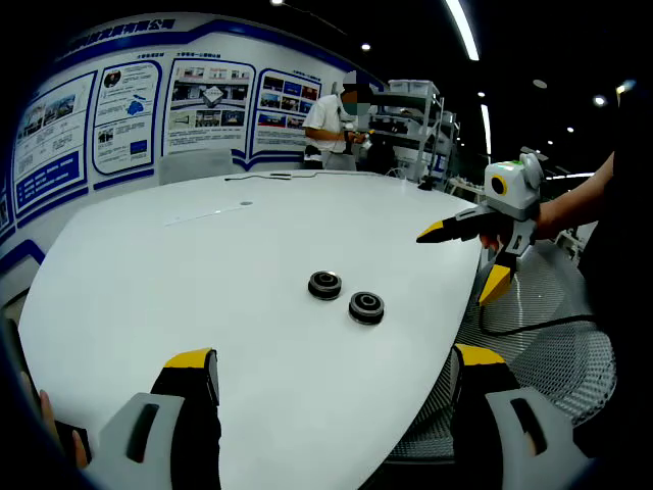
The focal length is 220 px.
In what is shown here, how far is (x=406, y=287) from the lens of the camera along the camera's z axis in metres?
0.323

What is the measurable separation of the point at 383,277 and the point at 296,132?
2679mm

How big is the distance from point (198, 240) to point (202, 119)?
1995 mm

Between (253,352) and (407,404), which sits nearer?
(407,404)

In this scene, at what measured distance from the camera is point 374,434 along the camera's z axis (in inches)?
4.98

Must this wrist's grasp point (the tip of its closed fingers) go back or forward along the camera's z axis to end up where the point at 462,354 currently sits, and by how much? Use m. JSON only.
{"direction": "back", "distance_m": 0.031}

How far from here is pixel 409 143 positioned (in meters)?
2.466

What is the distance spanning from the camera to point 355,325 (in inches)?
9.55

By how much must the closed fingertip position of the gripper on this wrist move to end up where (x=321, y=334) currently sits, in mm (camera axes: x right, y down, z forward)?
(-14, 33, 109)

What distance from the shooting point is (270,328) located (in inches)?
8.72

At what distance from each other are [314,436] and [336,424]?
2.1 centimetres

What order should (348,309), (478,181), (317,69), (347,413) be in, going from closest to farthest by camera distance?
(347,413), (348,309), (317,69), (478,181)

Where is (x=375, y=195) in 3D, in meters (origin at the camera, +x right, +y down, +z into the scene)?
(0.194, -0.242, 0.915)

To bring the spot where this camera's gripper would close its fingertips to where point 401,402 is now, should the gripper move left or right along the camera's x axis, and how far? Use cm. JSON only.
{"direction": "right", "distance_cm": 6.0}

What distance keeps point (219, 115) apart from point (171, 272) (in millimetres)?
2166

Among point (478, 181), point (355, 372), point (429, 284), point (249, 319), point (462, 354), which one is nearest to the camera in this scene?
point (462, 354)

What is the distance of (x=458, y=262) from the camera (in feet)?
1.392

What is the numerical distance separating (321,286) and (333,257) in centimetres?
11.0

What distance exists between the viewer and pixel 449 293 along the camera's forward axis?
0.317 m

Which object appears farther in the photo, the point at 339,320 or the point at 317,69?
the point at 317,69

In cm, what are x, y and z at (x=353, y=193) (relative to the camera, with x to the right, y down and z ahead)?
(9.1, -23.8, 87.6)

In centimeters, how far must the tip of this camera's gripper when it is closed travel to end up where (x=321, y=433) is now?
8.7

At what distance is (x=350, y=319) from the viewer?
0.825 feet

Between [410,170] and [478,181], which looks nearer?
[410,170]

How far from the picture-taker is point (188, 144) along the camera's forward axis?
1.581 m

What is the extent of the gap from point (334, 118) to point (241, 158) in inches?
47.09

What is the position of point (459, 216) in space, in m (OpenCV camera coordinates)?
(0.191, -0.050, 0.280)
